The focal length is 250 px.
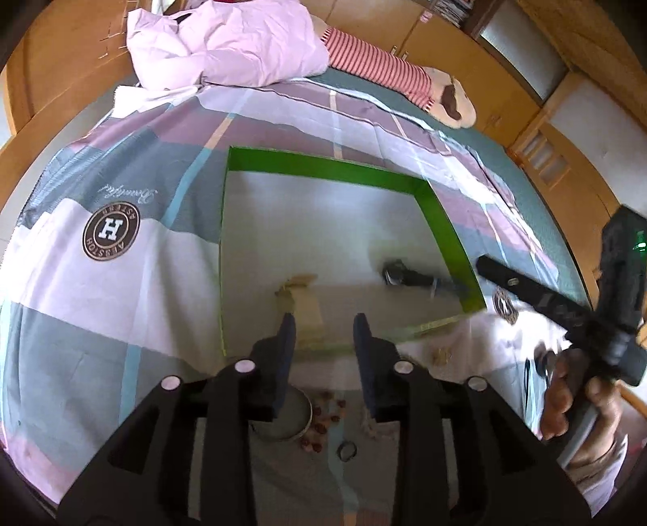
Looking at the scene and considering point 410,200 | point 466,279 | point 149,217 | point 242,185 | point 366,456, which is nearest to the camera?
point 366,456

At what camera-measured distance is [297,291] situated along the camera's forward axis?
18.9cm

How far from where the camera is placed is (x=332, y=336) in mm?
240

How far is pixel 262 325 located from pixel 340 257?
12.3cm

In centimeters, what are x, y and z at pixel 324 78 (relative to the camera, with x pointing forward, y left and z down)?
(62.8, -0.5, -55.7)

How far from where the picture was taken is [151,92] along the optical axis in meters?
0.287

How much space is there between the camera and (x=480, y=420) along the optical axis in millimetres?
48

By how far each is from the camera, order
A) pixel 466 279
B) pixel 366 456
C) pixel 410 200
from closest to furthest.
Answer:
1. pixel 366 456
2. pixel 466 279
3. pixel 410 200

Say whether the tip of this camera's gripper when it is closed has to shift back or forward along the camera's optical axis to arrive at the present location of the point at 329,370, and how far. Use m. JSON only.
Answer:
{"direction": "forward", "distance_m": 0.091}

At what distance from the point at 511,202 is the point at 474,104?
828 mm

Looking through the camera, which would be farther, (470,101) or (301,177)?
(470,101)

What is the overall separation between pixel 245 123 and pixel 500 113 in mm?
1567

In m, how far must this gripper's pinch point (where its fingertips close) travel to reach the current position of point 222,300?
0.128

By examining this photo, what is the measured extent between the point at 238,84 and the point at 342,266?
0.458 meters

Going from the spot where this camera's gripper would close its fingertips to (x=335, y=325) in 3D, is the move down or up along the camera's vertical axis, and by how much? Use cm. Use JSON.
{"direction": "down", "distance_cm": 3.4}

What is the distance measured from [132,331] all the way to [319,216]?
0.253m

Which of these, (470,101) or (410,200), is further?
(470,101)

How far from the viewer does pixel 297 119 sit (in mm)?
435

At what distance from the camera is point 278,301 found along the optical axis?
0.779 ft

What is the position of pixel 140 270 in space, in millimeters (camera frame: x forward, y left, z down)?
(198, 182, 12)

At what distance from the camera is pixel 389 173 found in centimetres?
30.7

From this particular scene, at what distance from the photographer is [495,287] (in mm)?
382

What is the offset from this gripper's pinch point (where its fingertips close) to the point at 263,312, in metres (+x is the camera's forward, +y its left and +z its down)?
(0.097, 0.056, 0.016)

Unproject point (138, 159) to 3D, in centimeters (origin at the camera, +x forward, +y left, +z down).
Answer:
(25.3, 25.5, -13.6)

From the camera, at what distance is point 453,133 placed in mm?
804

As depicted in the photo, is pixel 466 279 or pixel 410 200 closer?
pixel 466 279

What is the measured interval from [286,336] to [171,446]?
6.4 centimetres
